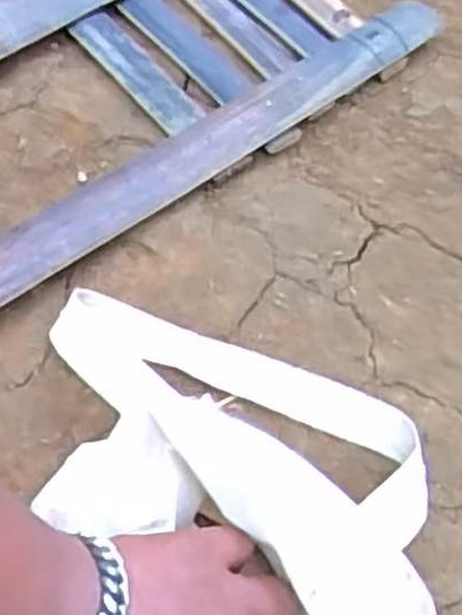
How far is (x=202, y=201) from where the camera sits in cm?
55.9

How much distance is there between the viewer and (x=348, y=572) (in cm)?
39.7

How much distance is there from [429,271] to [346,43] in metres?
0.187

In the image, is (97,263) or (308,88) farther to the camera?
(308,88)

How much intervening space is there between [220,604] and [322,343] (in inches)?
7.74

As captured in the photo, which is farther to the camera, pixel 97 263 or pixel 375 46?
pixel 375 46

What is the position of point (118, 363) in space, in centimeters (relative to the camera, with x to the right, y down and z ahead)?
(-6.4, 3.2, 47.5)

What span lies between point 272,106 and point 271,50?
0.212 ft

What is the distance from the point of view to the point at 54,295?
0.529 m

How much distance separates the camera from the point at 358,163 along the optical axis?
595mm

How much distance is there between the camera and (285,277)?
1.775 feet

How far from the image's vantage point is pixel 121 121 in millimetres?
588

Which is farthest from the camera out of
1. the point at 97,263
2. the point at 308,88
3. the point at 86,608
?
the point at 308,88

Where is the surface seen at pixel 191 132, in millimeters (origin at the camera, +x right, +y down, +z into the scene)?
(-27, -117, 569)

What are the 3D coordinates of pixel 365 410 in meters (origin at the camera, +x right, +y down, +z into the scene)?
(0.077, 0.059, 0.490)

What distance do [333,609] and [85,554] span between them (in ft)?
0.378

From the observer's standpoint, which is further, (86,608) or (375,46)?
(375,46)

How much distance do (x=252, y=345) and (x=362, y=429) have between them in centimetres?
8.3

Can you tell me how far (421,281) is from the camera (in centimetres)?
54.5

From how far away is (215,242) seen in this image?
0.545 meters

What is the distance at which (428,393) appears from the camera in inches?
19.98

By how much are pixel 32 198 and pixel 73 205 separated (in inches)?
1.68

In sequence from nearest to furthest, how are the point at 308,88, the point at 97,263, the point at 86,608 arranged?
1. the point at 86,608
2. the point at 97,263
3. the point at 308,88
